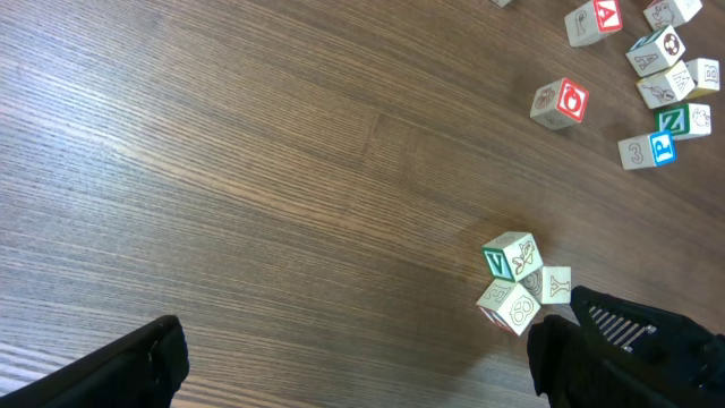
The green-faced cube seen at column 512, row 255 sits 22.1 cm from the gripper's fingertips.
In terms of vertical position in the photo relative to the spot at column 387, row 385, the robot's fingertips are further up.
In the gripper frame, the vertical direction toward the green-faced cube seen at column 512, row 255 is down.
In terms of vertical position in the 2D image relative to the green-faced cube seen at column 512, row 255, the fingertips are further down.
